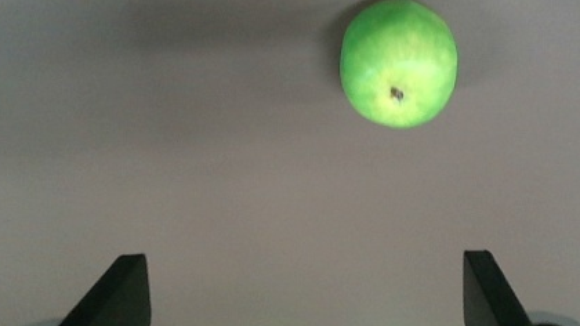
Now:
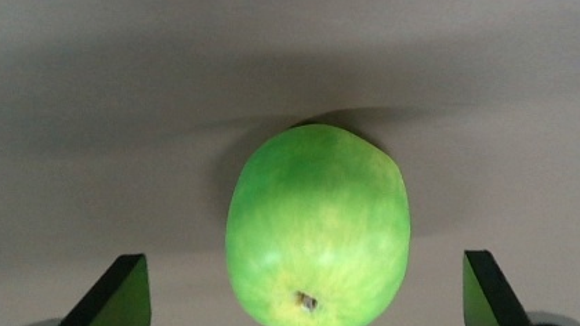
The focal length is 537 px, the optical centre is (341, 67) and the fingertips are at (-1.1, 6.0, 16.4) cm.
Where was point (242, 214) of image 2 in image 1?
[356, 42]
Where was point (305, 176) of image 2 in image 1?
[395, 18]
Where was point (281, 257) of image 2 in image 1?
[385, 61]
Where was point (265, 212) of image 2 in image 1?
[374, 37]
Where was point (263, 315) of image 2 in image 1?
[369, 105]
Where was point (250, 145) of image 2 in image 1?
[350, 15]
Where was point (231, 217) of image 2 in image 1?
[346, 52]
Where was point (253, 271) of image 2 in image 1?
[367, 72]
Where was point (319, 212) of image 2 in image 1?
[406, 36]
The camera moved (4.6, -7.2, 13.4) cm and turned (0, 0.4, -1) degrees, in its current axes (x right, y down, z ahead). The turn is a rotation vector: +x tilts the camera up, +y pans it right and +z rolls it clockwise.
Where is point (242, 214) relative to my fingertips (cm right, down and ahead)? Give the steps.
In image 1: (356, 42)
Lens distortion: small
Corrected for the turn = (356, 42) rotated by (0, -0.4, 1) degrees = (353, 42)
Disparity in y = 42 − 214 = -172 px
Pixels from centre = 42 − 67 = -25 px
Depth = (focal length × move down − pixels from centre × move ahead) / disparity = (537 × (-7.2) − (-25) × 13.4) / (-172) = (-3866.4 − (-335)) / (-172) = -3531.4 / (-172) = 20.5 cm
Right of the camera = (x − centre x) × depth / focal length = (242 − 341) × 20.5 / 537 = -3.8 cm
Down from the camera = (y − centre y) × depth / focal length = (214 − 67) × 20.5 / 537 = 5.6 cm
From the fingertips = (right, down, depth) − fingertips = (-3.8, 5.6, 20.5) − (-1.1, 6.0, 16.4) = (-2.7, -0.4, 4.1) cm
Is that point where the fingertips would close? no
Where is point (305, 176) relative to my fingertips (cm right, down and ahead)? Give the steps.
In image 1: (395, 18)
Lens distortion: small
Corrected for the turn = (395, 18) rotated by (0, -0.4, 1) degrees = (392, 19)
Disparity in y = 19 − 176 = -157 px
Pixels from centre = 19 − 67 = -48 px
Depth = (focal length × move down − pixels from centre × move ahead) / disparity = (537 × (-7.2) − (-48) × 13.4) / (-157) = (-3866.4 − (-643.2)) / (-157) = -3223.2 / (-157) = 20.5 cm
Right of the camera = (x − centre x) × depth / focal length = (305 − 341) × 20.5 / 537 = -1.4 cm
Down from the camera = (y − centre y) × depth / focal length = (176 − 67) × 20.5 / 537 = 4.2 cm
From the fingertips = (right, down, depth) − fingertips = (-1.4, 4.2, 20.5) − (-1.1, 6.0, 16.4) = (-0.3, -1.8, 4.1) cm
Is that point where the fingertips would close? no
